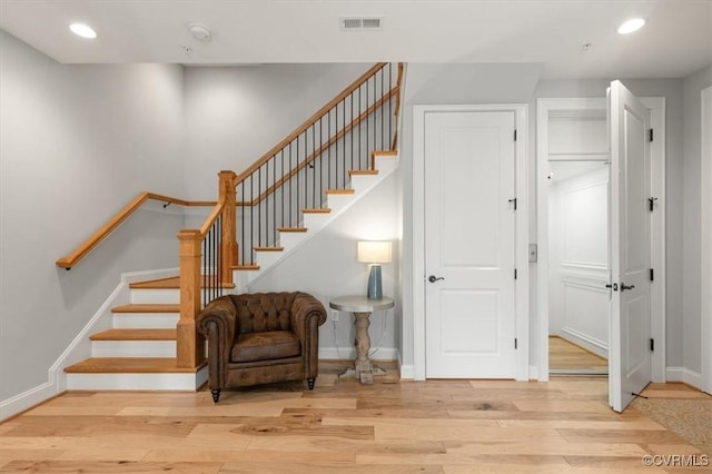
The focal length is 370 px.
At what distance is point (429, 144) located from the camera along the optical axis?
3.53 m

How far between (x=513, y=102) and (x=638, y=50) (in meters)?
0.96

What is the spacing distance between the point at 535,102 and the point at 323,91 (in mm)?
2955

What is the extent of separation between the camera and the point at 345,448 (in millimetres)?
2328

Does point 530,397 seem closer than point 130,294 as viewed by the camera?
Yes

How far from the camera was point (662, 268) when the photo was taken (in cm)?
349

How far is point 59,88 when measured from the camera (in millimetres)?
3209

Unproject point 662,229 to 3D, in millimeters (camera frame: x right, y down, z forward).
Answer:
(2847, -67, 3473)

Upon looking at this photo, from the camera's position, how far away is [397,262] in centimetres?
401

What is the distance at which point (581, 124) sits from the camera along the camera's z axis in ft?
12.3

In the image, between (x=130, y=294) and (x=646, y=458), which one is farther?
(x=130, y=294)

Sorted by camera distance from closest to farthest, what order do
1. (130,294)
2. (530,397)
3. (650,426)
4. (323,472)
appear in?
(323,472) → (650,426) → (530,397) → (130,294)

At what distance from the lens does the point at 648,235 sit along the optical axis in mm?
3373

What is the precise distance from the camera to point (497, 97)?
11.3 feet

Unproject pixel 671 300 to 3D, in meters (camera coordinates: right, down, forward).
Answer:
(2.94, 0.60, 3.48)

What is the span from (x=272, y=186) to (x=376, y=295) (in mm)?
2446

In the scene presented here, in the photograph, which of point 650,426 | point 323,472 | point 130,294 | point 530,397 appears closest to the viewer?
point 323,472

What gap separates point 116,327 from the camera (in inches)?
150

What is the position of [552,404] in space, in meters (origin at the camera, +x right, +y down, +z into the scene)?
(1.56, 1.33, 2.97)

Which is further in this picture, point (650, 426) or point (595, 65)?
point (595, 65)

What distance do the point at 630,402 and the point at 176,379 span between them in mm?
3758

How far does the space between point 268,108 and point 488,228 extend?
3588 mm

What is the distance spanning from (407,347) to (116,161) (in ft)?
11.8
